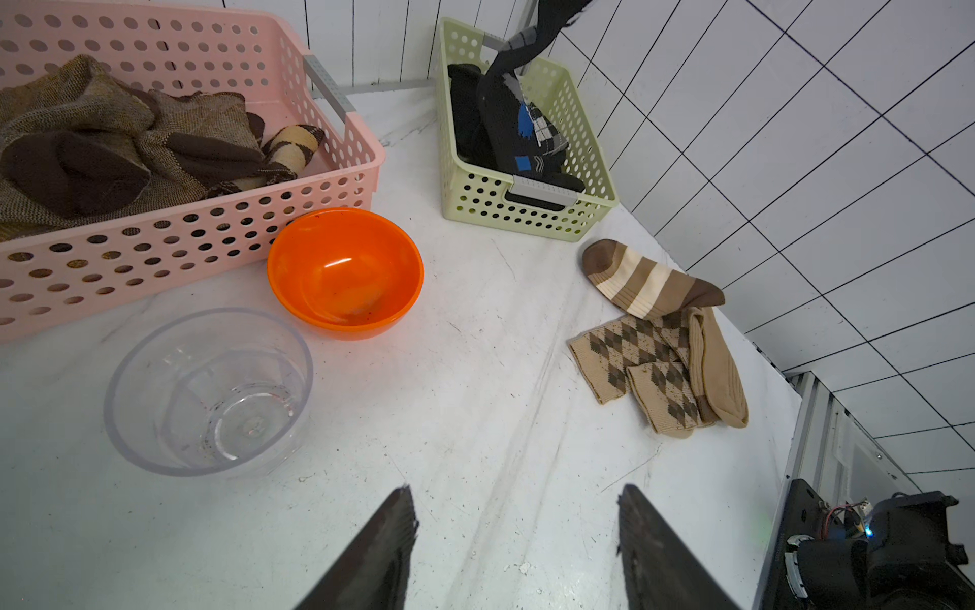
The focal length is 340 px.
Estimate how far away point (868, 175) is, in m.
0.414
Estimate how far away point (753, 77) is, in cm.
45.3
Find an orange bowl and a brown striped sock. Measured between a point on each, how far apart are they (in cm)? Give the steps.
Orange bowl: pixel (343, 261), depth ≈ 30.6 cm
Brown striped sock: pixel (648, 288), depth ≈ 44.0 cm
Offset across the image ≈ 32.9 cm
Depth offset = 44.0 − 30.6 = 13.4 cm
Straight-line distance = √(offset across the image² + depth offset²) = √(32.9² + 13.4²) = 35.5 cm
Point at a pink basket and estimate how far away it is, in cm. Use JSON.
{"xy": [164, 240], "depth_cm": 23.2}
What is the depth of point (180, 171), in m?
0.246
